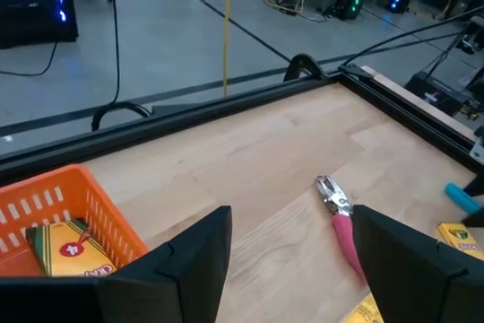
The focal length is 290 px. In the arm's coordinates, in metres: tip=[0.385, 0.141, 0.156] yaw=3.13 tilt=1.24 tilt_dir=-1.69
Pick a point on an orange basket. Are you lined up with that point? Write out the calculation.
Orange basket: at (60, 196)
Where the gripper would land if lowered straight down: below the picture
Gap right in the picture ~ -0.135 m
Gap up in the picture ~ 0.080 m
Picture right, in the arm's axes = (cos(yaw), sin(yaw)) = (cos(3.13), sin(3.13)) = (-1.000, 0.012)
Picture up, in the arm's axes = (-sin(yaw), cos(yaw)) = (-0.012, -1.000)
Move = gap right * picture right + gap up * picture up = -0.135 * (-1.000, 0.012) + 0.080 * (-0.012, -1.000) = (0.134, -0.082) m
New position = tip + move = (0.385, 0.141) + (0.134, -0.082) = (0.519, 0.059) m
Distance to move = sqrt(0.134**2 + (-0.082)**2) = 0.157 m
Lined up (within 0.02 m)? 0.157 >= 0.02, so no
